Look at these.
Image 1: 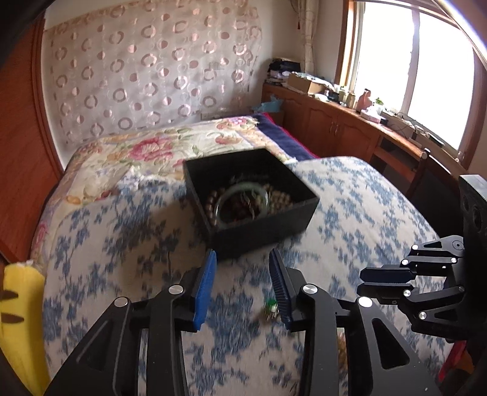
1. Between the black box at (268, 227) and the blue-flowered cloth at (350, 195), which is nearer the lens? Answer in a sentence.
From the camera's viewpoint, the closer of the blue-flowered cloth at (350, 195) and the black box at (268, 227) is the black box.
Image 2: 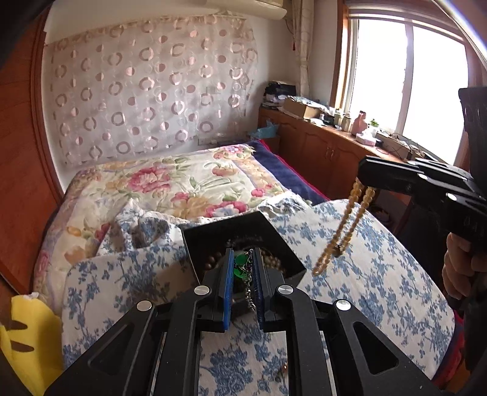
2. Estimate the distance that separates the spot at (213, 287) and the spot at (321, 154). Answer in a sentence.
The segment joining the spot at (213, 287) and the spot at (321, 154) has a length of 162.0 centimeters.
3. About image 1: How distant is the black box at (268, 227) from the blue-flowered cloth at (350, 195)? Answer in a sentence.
The direct distance between the blue-flowered cloth at (350, 195) and the black box at (268, 227) works out to 21.1 centimeters.
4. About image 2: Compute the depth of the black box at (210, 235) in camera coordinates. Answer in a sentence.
The depth at the black box at (210, 235) is 27.6 centimeters.
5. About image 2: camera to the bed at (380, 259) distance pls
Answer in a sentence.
The depth of the bed at (380, 259) is 29.4 centimeters.
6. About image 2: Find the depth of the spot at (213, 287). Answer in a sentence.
By my estimate, the spot at (213, 287) is 8.5 centimeters from the camera.
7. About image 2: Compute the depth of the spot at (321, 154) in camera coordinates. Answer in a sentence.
The depth at the spot at (321, 154) is 146.4 centimeters.
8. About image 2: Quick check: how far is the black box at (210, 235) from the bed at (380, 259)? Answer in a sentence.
The segment joining the black box at (210, 235) and the bed at (380, 259) has a length of 33.5 centimeters.
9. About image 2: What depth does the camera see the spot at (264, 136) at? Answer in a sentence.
The spot at (264, 136) has a depth from the camera of 178.0 centimeters.
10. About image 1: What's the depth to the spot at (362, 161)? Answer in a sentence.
The range from the camera to the spot at (362, 161) is 41.2 centimeters.
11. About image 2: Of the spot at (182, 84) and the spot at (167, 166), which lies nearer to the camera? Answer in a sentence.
Of the spot at (182, 84) and the spot at (167, 166), the one in front from the camera's view is the spot at (167, 166).
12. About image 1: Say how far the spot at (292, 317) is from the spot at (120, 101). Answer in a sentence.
As the crow flies, the spot at (292, 317) to the spot at (120, 101) is 209.1 centimeters.
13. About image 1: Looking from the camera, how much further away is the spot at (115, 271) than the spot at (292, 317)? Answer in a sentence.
From the camera, the spot at (115, 271) is more distant than the spot at (292, 317) by 10.7 centimeters.
